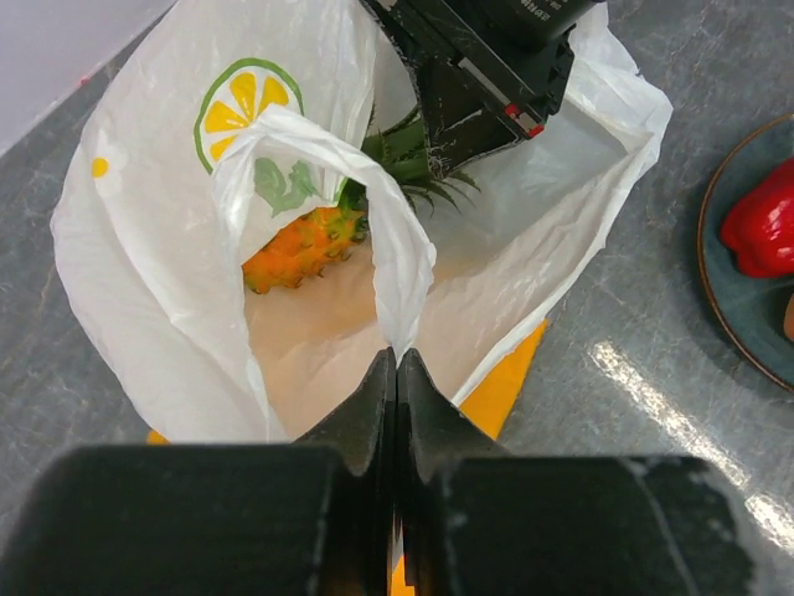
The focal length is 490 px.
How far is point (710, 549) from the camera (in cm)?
3.0
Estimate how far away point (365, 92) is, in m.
0.232
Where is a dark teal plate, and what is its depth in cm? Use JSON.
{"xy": [751, 304], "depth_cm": 31.8}
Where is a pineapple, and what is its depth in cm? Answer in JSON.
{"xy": [320, 236], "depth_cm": 31.2}
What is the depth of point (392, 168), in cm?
31.5
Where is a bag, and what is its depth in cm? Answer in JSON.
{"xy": [161, 216], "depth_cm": 26.8}
